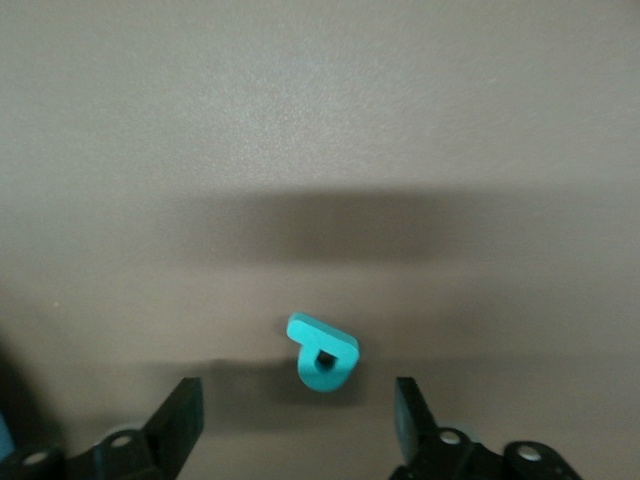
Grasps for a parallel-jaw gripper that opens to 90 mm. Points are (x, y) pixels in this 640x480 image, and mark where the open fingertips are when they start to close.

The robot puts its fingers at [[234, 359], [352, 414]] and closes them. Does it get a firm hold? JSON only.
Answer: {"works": false, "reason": "slips"}

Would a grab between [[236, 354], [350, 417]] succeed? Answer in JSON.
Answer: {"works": false, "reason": "slips"}

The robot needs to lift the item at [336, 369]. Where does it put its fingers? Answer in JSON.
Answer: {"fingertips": [[266, 333], [370, 366]]}

